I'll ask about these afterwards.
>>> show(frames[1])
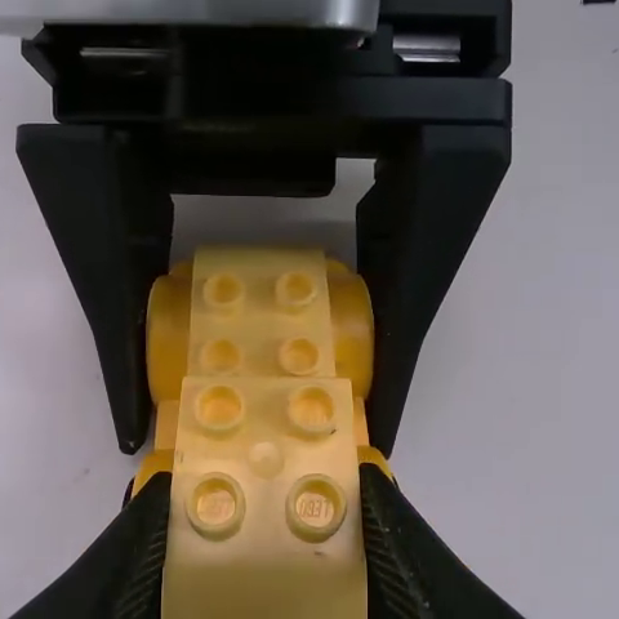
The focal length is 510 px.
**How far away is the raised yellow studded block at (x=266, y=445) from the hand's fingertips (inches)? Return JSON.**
{"answer_in": 0.6}

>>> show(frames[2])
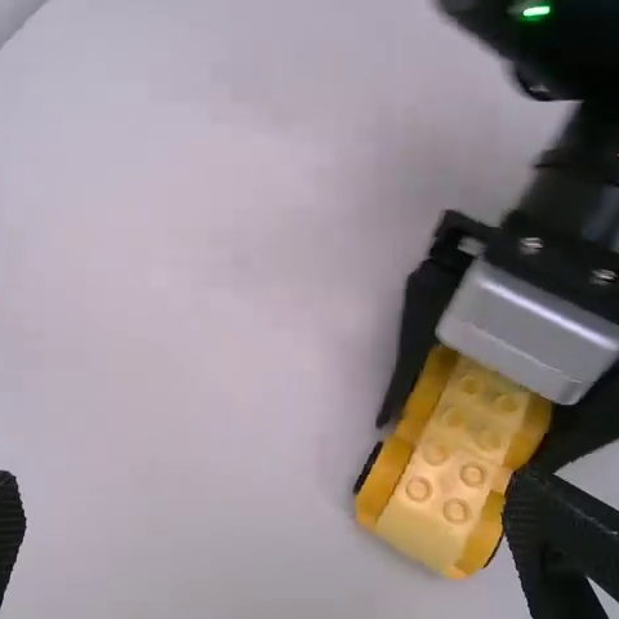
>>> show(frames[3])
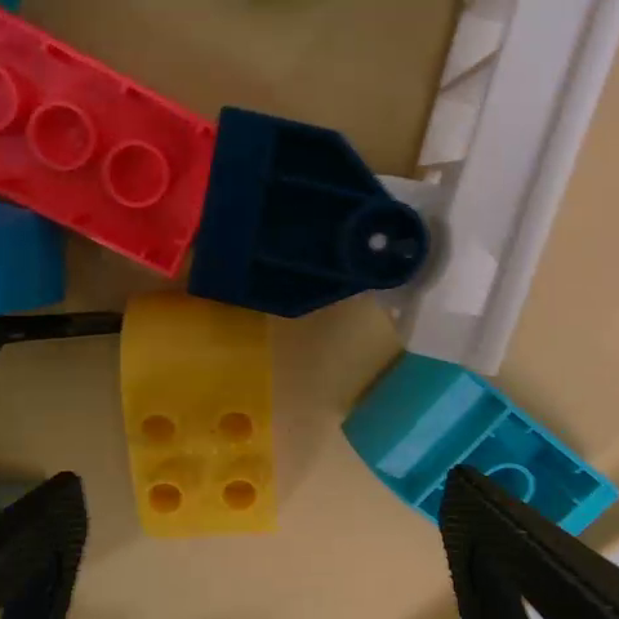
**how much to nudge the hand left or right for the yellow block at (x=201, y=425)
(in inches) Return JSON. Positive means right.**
{"right_in": -0.5}

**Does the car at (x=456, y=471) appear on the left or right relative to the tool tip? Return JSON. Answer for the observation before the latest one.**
{"answer": "right"}

